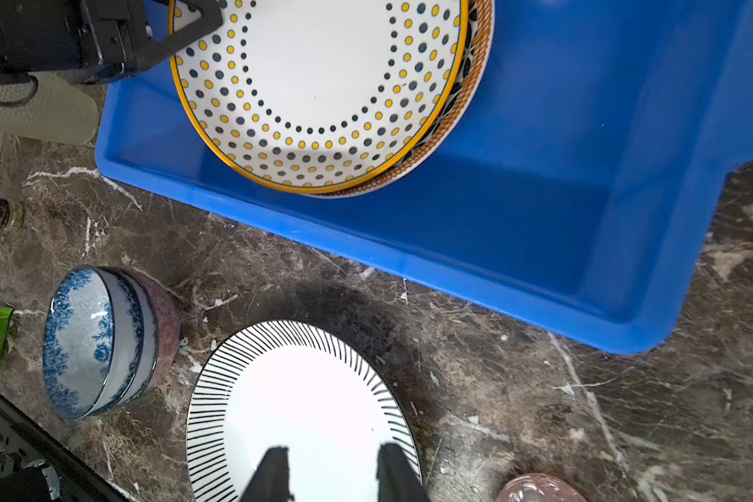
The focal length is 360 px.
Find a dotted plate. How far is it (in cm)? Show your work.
Position in the image: (321, 58)
Edges: (170, 65), (462, 65)
Size in pixels = 462 − 170 = 292 px
True size ≈ 20.7 cm
Distance from the camera = focal length × true size / size in pixels = 360 × 20.7 / 292 = 25.5 cm
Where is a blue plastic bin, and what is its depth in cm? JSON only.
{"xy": [546, 218], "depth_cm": 23.7}
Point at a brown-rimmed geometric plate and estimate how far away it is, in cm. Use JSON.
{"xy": [481, 20], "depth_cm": 21.6}
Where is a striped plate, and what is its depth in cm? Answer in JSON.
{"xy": [307, 413], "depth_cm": 30.4}
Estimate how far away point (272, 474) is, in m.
0.08
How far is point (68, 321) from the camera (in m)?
0.34
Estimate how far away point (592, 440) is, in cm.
22.9
